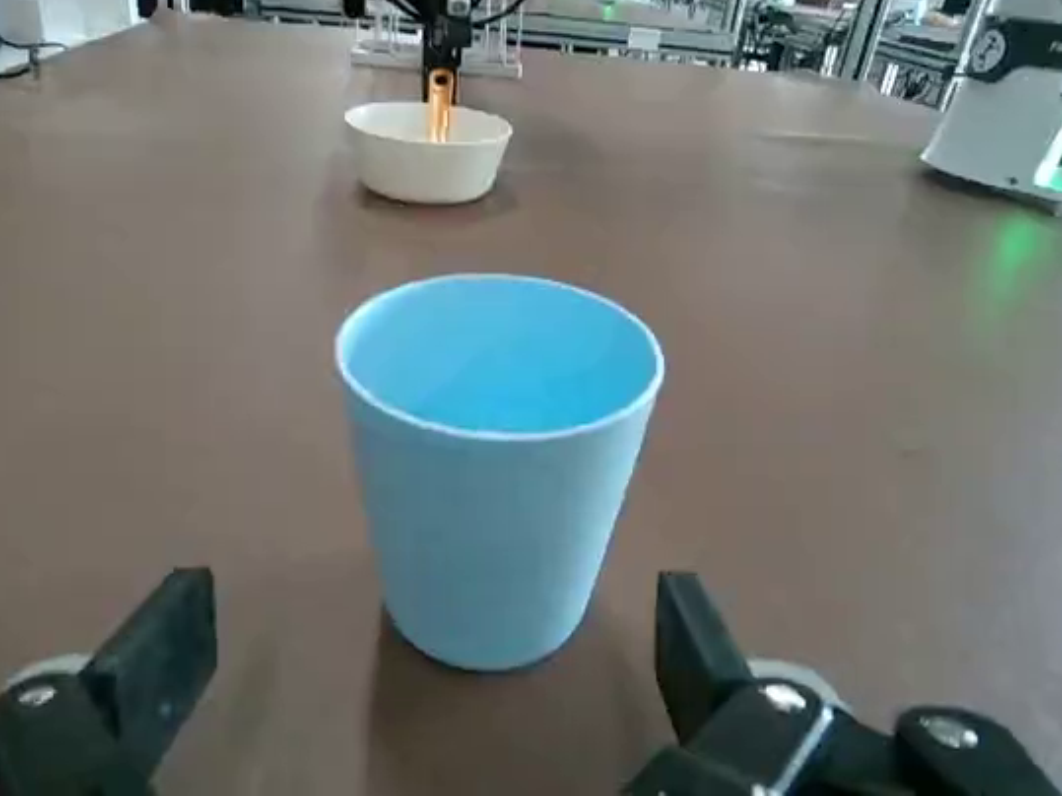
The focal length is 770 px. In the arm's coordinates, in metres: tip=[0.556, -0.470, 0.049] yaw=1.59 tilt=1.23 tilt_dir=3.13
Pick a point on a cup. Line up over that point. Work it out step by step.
Cup: pixel (501, 493)
Spot straight below the gripper: (428, 740)
Error right in the image: about 0.011 m
Error up in the image: about 0.008 m
Image right, in the arm's axes = (cos(yaw), sin(yaw)) = (cos(1.59), sin(1.59)) = (-0.019, 1.000)
Image up, in the arm's axes = (-sin(yaw), cos(yaw)) = (-1.000, -0.019)
Move = error right * image right + error up * image up = 0.011 * (-0.019, 1.000) + 0.008 * (-1.000, -0.019) = (-0.008, 0.011) m
New position = tip + move = (0.556, -0.470) + (-0.008, 0.011) = (0.548, -0.459) m
Length of the move = sqrt((-0.008)^2 + 0.011^2) = 0.014 m
Already lined up (within 0.02 m)? 0.014 < 0.02, so yes
